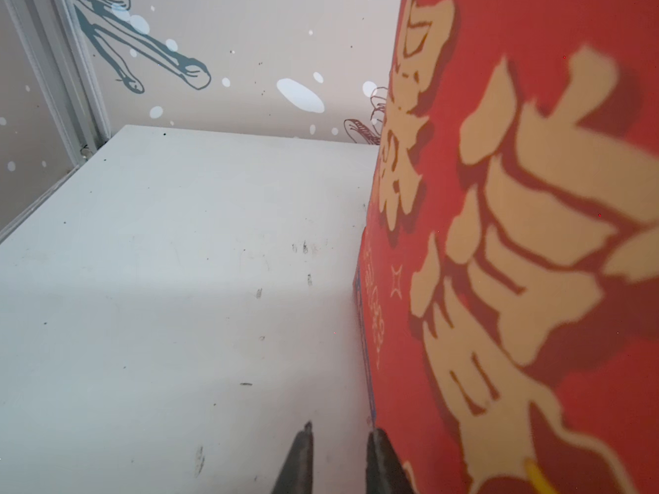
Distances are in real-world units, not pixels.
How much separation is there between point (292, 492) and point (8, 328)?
0.792 feet

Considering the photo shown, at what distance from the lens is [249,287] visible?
252 millimetres

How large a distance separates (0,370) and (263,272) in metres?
0.160

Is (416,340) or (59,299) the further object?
(59,299)

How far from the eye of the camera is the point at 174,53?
16.17 inches

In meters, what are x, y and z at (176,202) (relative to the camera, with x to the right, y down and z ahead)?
(-0.147, -0.040, 0.326)

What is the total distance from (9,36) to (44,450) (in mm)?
390

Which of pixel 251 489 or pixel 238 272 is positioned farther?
pixel 238 272

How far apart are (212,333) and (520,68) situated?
21.2cm

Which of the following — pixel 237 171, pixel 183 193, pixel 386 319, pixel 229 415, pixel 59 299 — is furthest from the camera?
pixel 237 171

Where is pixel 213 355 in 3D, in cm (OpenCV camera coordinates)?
(-7.3, 6.4, 20.9)

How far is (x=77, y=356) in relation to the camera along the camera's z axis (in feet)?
0.661

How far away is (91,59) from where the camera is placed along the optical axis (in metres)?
0.411

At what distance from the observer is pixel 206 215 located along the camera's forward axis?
1.030 ft

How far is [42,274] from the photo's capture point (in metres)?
0.246

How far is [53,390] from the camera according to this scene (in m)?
0.185

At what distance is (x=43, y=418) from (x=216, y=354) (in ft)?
0.288

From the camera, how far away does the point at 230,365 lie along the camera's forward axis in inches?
8.05

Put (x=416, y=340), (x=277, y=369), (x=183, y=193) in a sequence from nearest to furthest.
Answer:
1. (x=416, y=340)
2. (x=277, y=369)
3. (x=183, y=193)

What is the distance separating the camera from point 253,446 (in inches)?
6.78

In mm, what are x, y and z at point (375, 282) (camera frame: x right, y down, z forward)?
(24, 17, 172)

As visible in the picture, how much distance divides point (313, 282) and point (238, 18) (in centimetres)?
31.7

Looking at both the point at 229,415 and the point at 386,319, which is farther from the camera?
the point at 229,415
